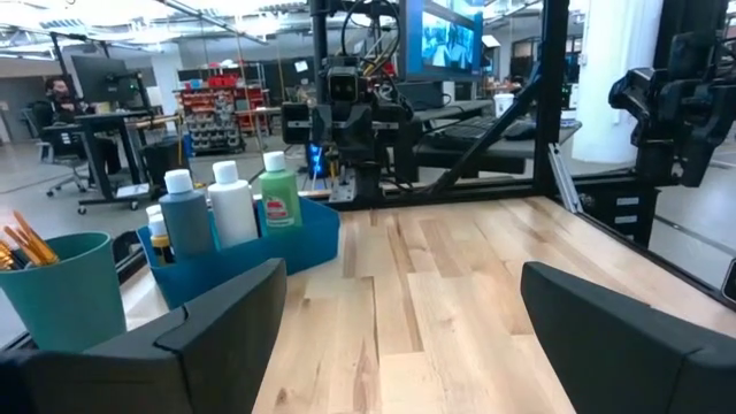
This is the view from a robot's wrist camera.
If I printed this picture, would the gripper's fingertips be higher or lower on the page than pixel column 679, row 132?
Lower.
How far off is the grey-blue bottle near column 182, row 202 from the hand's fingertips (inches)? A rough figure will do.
15 inches.
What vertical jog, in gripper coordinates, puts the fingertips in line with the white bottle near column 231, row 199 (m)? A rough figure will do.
0.09 meters down.
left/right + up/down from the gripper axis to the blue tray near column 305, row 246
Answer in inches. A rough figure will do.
4 inches to the left, then 5 inches down.
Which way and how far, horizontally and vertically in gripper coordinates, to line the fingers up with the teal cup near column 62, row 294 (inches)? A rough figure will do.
11 inches to the left, then 5 inches down.
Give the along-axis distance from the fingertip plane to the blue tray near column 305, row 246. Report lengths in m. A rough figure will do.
0.31 meters.
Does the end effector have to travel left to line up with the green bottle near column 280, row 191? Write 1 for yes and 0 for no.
1
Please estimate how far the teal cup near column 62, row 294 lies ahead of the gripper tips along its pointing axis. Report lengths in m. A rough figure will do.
0.18 meters.
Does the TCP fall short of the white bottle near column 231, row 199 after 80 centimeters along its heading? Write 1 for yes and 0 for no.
0
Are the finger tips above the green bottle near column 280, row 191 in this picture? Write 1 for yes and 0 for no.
0.
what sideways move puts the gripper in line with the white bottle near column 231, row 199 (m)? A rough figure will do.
0.18 meters to the left.
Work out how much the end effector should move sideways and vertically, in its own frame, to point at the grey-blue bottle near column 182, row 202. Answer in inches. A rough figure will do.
9 inches to the left, then 3 inches down.
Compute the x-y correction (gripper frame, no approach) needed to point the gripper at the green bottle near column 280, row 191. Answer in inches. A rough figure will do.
5 inches to the left, then 3 inches down.
